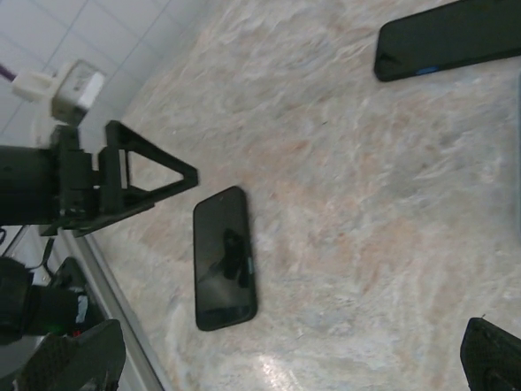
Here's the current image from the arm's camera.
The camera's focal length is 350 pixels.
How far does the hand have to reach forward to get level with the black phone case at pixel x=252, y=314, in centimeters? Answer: 18.2 centimeters.
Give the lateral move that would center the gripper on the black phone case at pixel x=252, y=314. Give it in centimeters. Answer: Left 3.7 centimeters.
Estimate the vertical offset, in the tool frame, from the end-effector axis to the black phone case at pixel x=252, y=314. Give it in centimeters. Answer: Down 15.9 centimeters.
